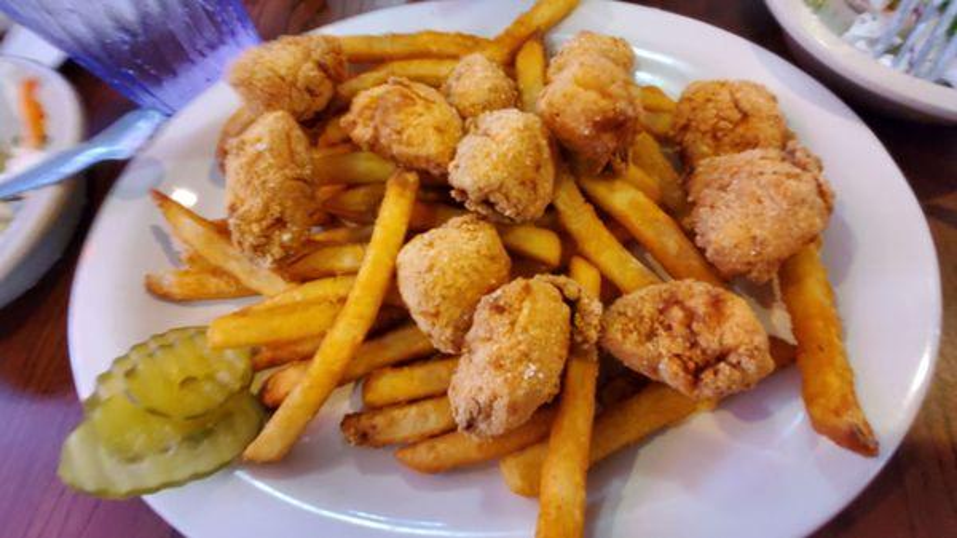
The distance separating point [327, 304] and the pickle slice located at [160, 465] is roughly 69 millimetres.
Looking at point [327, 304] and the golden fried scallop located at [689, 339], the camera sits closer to the golden fried scallop located at [689, 339].
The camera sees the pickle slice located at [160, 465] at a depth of 262 millimetres.
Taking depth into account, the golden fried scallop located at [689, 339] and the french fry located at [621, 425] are 36 millimetres apart.
